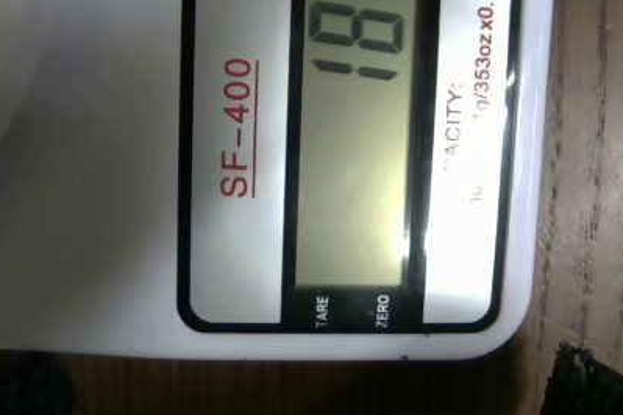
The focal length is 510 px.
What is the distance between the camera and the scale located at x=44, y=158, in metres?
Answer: 0.084
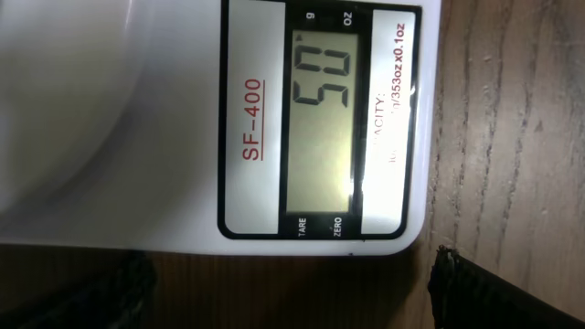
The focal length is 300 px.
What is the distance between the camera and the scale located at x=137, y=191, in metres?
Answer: 0.087
